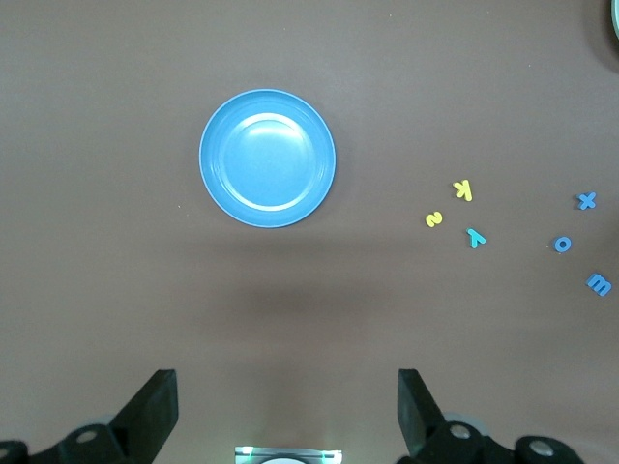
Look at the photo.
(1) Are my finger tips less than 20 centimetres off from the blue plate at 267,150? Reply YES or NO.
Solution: NO
